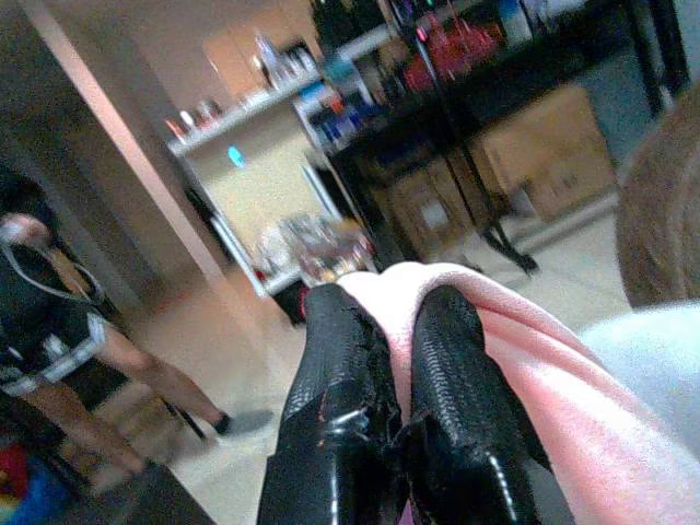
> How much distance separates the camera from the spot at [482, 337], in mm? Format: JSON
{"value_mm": 75}
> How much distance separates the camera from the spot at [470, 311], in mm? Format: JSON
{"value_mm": 80}
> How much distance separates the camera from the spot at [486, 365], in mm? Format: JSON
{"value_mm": 67}
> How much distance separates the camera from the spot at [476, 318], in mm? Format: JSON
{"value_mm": 78}
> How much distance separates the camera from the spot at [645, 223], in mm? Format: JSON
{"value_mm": 449}
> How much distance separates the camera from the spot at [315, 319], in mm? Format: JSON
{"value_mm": 84}
